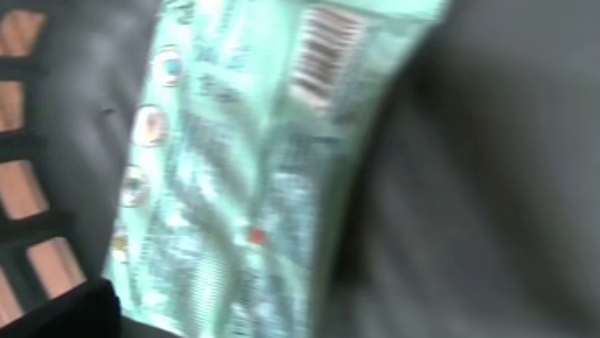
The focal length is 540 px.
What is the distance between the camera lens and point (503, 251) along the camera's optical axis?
158 millimetres

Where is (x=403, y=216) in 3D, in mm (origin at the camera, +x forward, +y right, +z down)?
(168, 33, 15)

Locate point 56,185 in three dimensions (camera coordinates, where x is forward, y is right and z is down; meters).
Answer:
(0.200, -0.084, 0.005)

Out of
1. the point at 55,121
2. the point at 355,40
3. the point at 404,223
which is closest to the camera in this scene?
the point at 355,40

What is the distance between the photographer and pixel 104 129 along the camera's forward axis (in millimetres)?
202

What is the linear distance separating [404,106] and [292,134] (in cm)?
3.7

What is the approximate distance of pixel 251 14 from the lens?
0.15m

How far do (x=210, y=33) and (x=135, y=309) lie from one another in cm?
8.8

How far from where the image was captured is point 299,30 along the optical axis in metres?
0.15

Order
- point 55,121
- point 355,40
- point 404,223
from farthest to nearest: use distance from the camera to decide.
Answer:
1. point 55,121
2. point 404,223
3. point 355,40

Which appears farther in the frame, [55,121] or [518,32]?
[55,121]

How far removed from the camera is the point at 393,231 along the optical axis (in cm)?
17.0

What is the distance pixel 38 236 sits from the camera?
18.9cm

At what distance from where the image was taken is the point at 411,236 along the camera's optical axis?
0.17m

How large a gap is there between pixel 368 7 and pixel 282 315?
9.2cm

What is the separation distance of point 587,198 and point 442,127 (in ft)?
0.15

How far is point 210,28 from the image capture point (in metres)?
0.16

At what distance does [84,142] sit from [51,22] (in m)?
0.04

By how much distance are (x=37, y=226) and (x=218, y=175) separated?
0.228ft

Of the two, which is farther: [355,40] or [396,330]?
[396,330]

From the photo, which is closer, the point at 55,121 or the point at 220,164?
the point at 220,164

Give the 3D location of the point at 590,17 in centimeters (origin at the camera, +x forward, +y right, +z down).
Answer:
(14.0, 8.3, -4.3)

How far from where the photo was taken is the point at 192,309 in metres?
0.17
